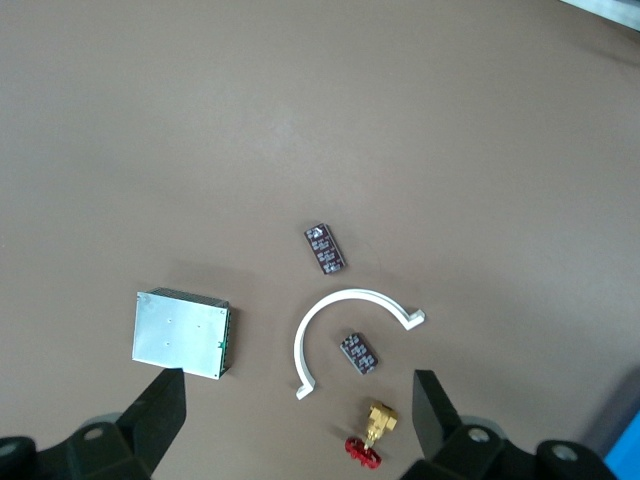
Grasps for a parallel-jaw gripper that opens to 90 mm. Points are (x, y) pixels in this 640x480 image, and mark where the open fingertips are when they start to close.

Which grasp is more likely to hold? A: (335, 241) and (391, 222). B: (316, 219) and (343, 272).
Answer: B

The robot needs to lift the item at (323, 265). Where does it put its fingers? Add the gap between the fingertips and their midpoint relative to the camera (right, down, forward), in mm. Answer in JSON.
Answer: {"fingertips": [[309, 255], [343, 239]], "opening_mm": 49, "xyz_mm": [4, 5, 507]}

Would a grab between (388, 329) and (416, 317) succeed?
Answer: No

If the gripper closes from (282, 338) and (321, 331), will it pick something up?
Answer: Yes

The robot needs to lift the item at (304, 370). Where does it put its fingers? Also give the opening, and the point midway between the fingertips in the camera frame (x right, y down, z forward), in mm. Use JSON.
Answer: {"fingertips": [[317, 292], [329, 310]], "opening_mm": 29, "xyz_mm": [0, 77, 516]}

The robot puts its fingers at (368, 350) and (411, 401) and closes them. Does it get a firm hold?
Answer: No

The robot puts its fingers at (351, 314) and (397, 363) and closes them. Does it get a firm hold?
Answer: No

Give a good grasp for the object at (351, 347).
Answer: [[345, 360], [374, 339]]

